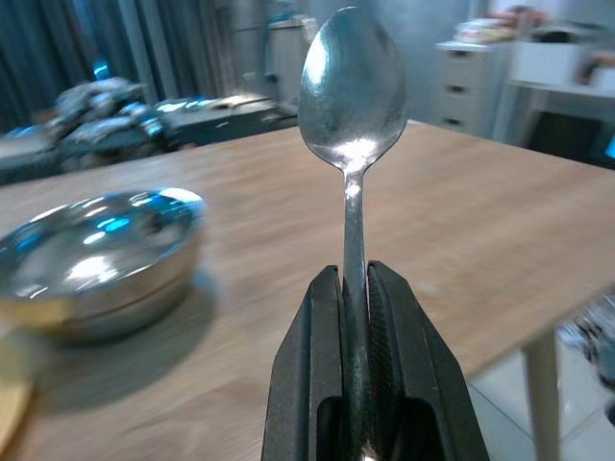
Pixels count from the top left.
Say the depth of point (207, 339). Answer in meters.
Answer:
Around 0.288 m.
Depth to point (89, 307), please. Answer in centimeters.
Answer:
That's 25.3 cm.
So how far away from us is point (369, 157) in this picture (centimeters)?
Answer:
That's 14.1 cm.
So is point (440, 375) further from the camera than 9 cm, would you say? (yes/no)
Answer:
No.
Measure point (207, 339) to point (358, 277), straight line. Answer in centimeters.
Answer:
Looks like 22.2 cm.
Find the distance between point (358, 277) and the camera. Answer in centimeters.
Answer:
Its depth is about 9.7 cm.
